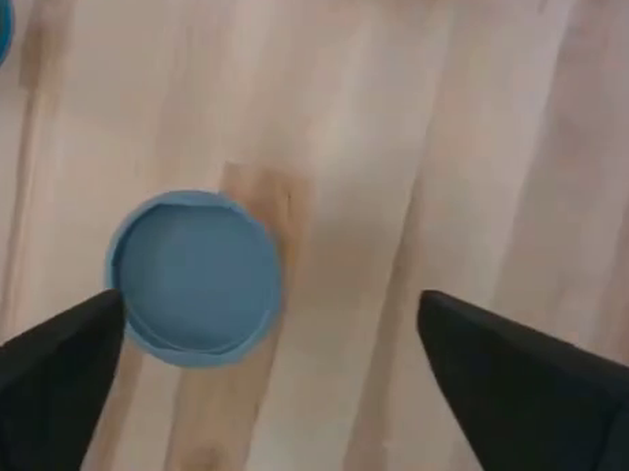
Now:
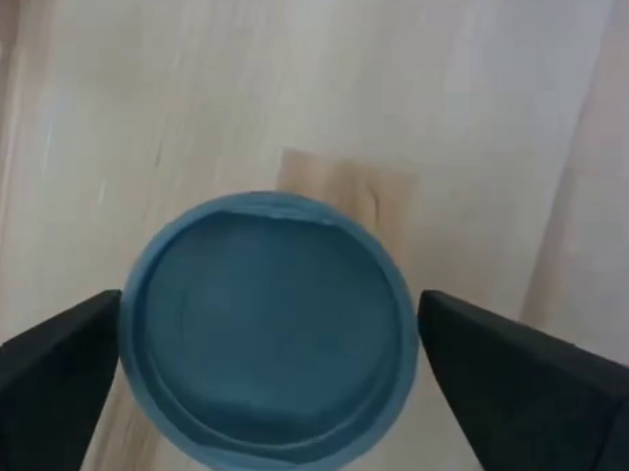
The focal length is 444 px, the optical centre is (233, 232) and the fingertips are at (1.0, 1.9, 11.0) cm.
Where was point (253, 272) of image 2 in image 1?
[190, 243]
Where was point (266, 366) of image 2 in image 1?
[200, 304]
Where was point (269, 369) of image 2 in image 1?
[201, 306]
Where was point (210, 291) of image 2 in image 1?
[164, 256]
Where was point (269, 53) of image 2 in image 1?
[215, 92]
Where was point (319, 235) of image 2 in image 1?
[223, 218]
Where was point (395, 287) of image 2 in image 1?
[277, 251]
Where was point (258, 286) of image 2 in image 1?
[194, 252]
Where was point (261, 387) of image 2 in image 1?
[197, 316]
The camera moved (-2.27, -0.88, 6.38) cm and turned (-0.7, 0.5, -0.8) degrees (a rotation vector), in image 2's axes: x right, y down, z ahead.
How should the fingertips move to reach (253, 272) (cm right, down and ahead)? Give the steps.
In image 1: (190, 243)
Lens distortion: small
Corrected for the turn = (190, 243) rotated by (0.7, -0.5, 0.8) degrees = (186, 237)
Disparity in x = 186 - 253 = -67 px
Pixels from centre = 186 - 233 = -47 px
Depth = (focal length × move right - pixels from centre × move ahead) / disparity = (444 × (-2.27) - (-47) × 6.38) / (-67) = (-1007.88 - (-299.86)) / (-67) = -708.02 / (-67) = 10.6 cm
Right of the camera = (x - centre x) × depth / focal length = (253 - 233) × 10.6 / 444 = 0.5 cm
Down from the camera = (y - centre y) × depth / focal length = (272 - 232) × 10.6 / 444 = 1.0 cm
From the fingertips = (right, down, depth) - fingertips = (0.5, 1.0, 10.6) - (1.0, 1.9, 11.0) = (-0.5, -0.9, -0.4) cm
Is that point where the fingertips would close? maybe
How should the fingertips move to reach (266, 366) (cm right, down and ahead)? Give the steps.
In image 1: (200, 304)
Lens distortion: small
Corrected for the turn = (200, 304) rotated by (0.7, -0.5, 0.8) degrees = (195, 298)
Disparity in x = 195 - 266 = -71 px
Pixels from centre = 195 - 233 = -38 px
Depth = (focal length × move right - pixels from centre × move ahead) / disparity = (444 × (-2.27) - (-38) × 6.38) / (-71) = (-1007.88 - (-242.44)) / (-71) = -765.44 / (-71) = 10.8 cm
Right of the camera = (x - centre x) × depth / focal length = (266 - 233) × 10.8 / 444 = 0.8 cm
Down from the camera = (y - centre y) × depth / focal length = (366 - 232) × 10.8 / 444 = 3.3 cm
From the fingertips = (right, down, depth) - fingertips = (0.8, 3.3, 10.8) - (1.0, 1.9, 11.0) = (-0.2, 1.4, -0.2) cm
Is that point where the fingertips would close? maybe
